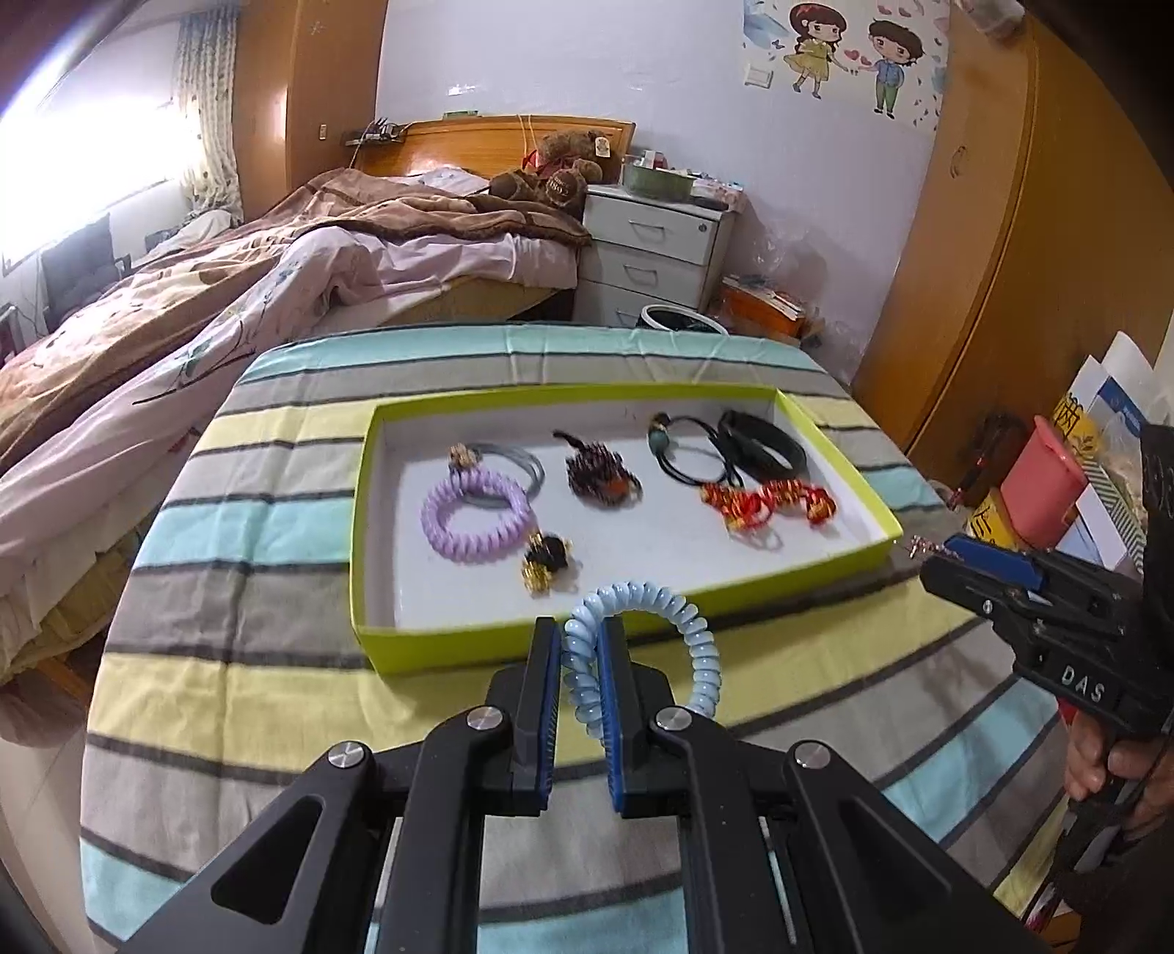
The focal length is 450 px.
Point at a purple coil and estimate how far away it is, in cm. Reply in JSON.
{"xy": [467, 548], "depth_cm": 20.5}
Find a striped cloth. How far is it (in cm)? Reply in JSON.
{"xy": [234, 667], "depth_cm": 14.5}
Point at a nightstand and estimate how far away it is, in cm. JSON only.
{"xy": [654, 253], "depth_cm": 112.3}
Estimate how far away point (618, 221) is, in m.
1.093
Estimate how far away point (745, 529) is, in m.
0.244
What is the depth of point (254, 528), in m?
0.198
